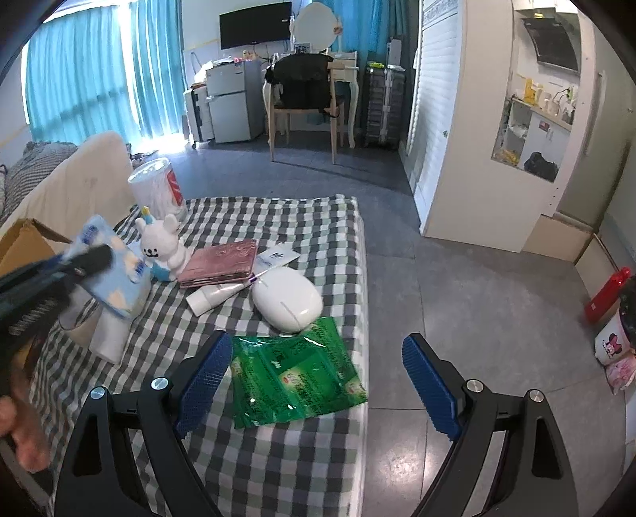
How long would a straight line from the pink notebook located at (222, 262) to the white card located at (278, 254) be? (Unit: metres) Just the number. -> 0.058
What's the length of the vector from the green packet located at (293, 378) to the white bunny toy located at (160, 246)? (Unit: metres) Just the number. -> 0.167
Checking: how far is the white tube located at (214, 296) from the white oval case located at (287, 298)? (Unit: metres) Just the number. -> 0.067
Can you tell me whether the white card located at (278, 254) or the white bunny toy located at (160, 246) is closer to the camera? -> white bunny toy
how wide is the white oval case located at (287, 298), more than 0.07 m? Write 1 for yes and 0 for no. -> 0
